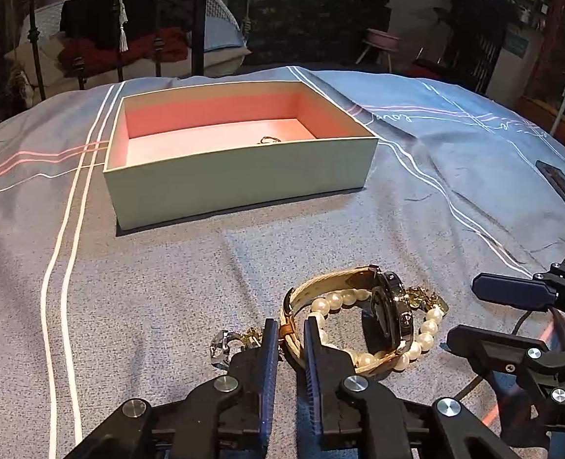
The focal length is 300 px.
(1) Are the camera and the point at (66,105) separated by more than 31 in?
[a] No [b] Yes
Solution: [a] No
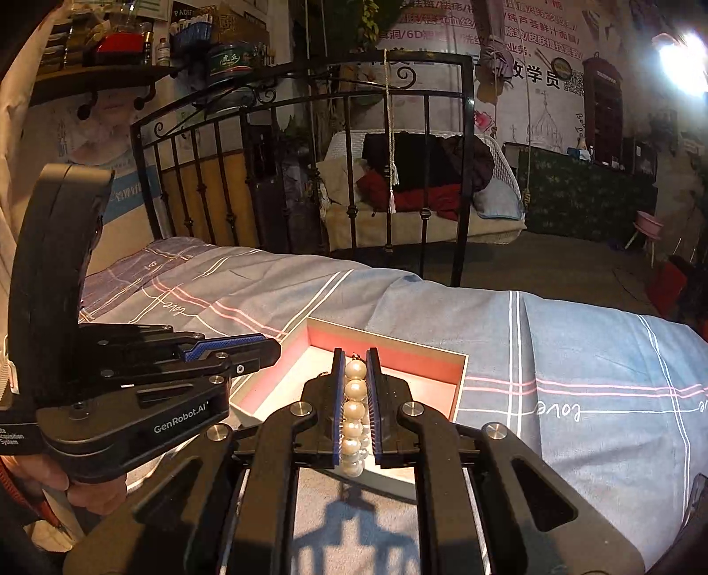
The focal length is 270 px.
(2) Are the camera and the point at (389,401) separated by more than 2 in?
[a] Yes [b] No
Solution: [a] Yes
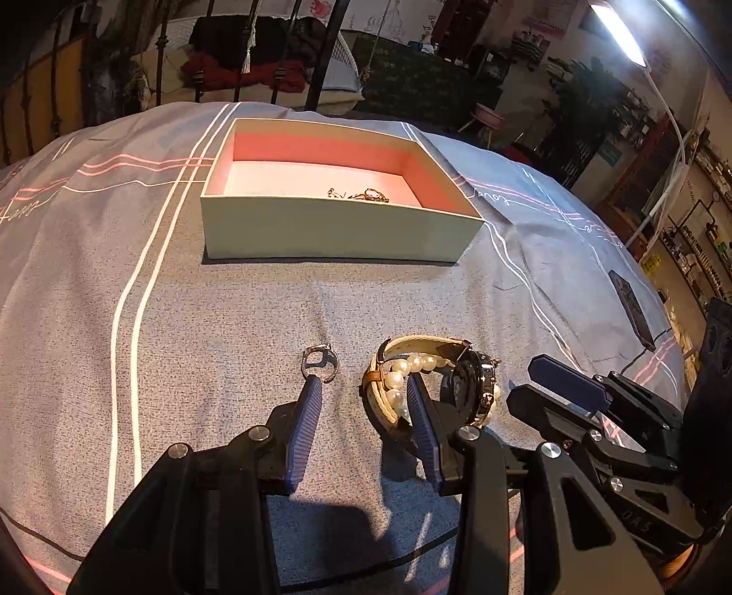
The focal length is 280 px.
(3) Are the camera and the point at (460,365) separated by more than 9.3 in?
[a] No [b] Yes
Solution: [a] No
